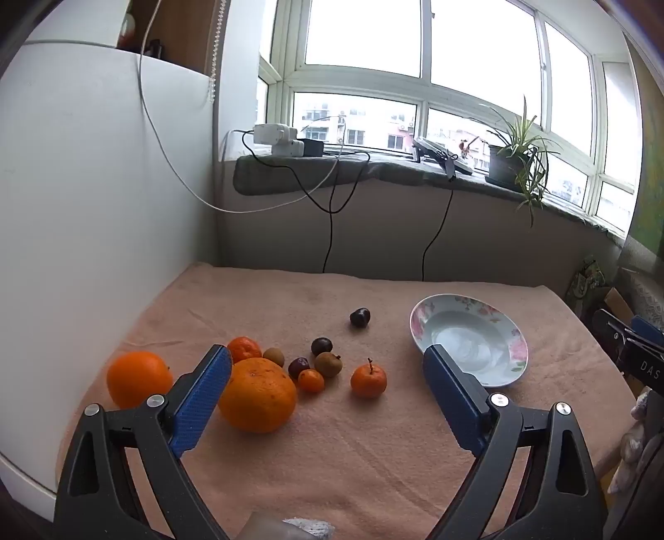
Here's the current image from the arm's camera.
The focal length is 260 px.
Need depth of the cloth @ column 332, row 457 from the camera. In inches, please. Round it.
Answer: 7 in
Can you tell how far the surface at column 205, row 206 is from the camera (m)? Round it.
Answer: 0.50 m
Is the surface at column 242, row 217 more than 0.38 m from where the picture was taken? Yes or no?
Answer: yes
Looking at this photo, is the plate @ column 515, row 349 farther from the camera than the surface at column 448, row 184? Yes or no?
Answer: no
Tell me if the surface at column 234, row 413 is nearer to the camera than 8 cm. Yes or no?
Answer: no
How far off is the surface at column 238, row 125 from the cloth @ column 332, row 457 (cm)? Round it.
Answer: 72 cm
